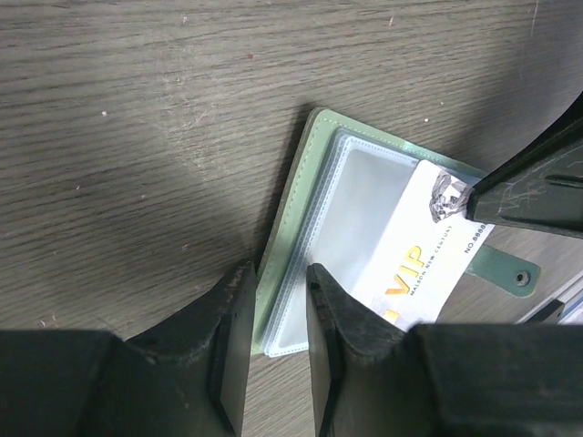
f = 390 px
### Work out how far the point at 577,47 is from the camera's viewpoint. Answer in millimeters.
Approximately 239 mm

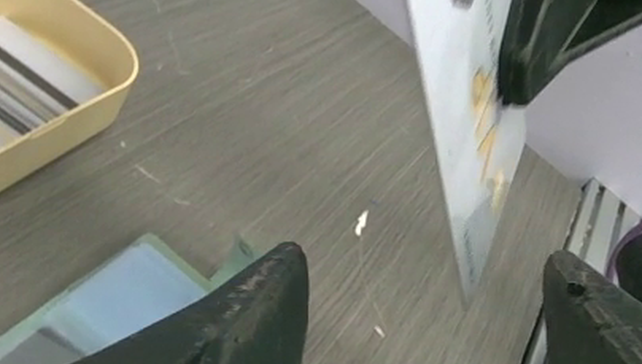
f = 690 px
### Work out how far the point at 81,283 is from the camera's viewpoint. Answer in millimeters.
Approximately 359 mm

